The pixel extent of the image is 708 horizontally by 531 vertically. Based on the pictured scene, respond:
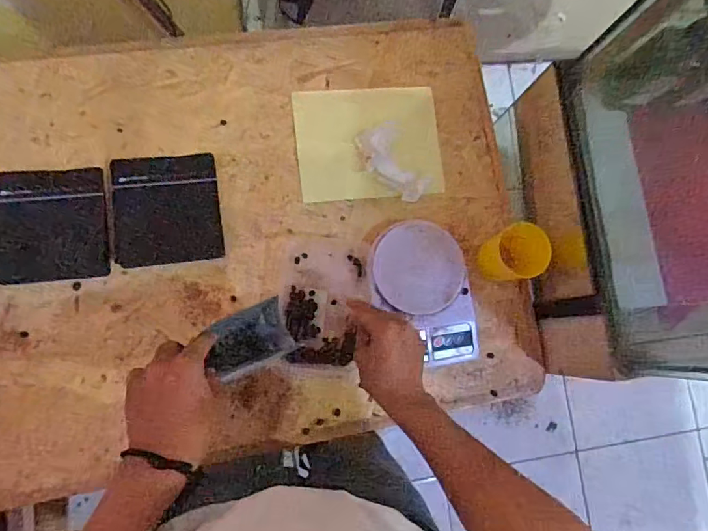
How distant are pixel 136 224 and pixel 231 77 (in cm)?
24.9

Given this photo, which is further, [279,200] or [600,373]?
[279,200]

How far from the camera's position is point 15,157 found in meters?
0.655

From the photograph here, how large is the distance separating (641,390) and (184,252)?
4.625 feet

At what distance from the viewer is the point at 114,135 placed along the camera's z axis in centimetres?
67.6

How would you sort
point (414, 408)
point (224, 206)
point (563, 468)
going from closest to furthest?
point (414, 408) → point (224, 206) → point (563, 468)

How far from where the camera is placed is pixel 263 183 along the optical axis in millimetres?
697

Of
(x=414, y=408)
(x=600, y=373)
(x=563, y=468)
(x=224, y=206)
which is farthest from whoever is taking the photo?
(x=563, y=468)

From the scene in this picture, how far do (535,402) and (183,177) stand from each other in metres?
1.204

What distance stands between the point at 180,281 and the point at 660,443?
5.039ft

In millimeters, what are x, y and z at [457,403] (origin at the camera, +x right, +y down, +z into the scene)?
(144, 192, 686)

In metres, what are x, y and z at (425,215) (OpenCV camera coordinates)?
(0.103, -0.073, 0.716)

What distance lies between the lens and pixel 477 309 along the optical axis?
2.309 ft

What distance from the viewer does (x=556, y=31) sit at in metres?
1.596

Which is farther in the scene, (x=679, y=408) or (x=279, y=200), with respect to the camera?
(x=679, y=408)

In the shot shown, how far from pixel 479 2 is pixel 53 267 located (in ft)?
4.939

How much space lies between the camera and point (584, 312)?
620mm

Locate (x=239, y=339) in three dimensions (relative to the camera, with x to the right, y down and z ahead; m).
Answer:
(-0.133, 0.086, 0.575)

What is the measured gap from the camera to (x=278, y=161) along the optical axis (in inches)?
27.77

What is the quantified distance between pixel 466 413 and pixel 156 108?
3.704ft

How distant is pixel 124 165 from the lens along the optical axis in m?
0.653

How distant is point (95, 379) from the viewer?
625mm
